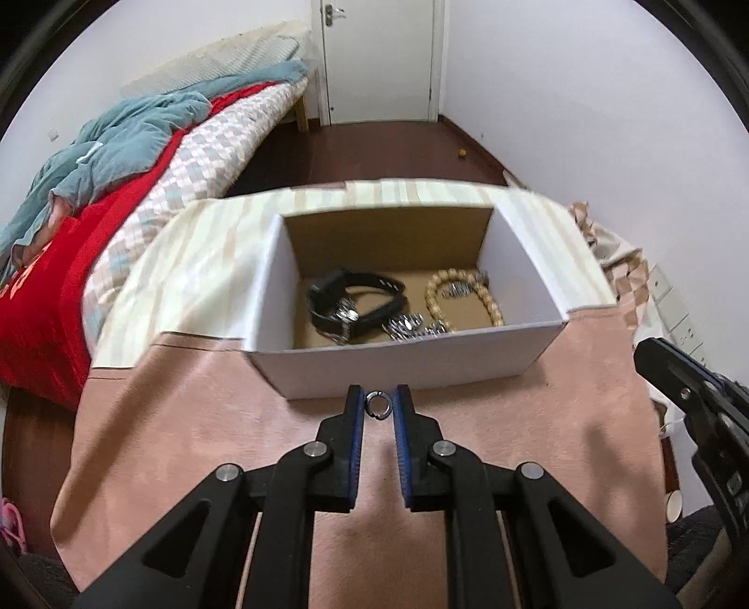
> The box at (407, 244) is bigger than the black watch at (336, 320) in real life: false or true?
true
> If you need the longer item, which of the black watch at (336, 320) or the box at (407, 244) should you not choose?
the black watch
